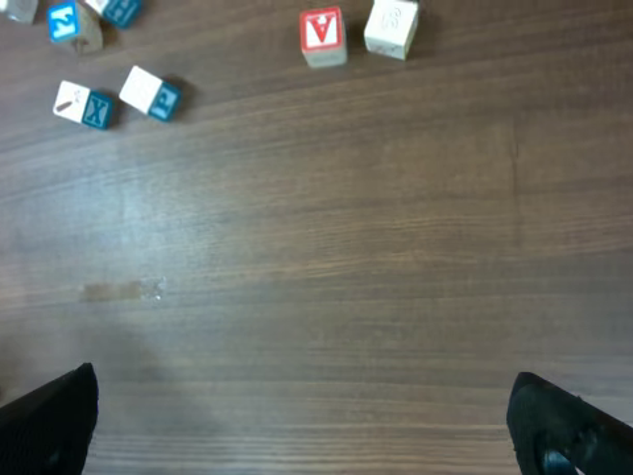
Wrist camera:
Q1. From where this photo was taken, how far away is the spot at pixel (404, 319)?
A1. The depth is 328 mm.

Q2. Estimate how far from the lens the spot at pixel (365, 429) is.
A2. 334 mm, roughly.

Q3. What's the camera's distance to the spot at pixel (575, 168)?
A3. It's 305 mm away.

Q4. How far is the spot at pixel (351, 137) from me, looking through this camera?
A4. That's 336 mm.

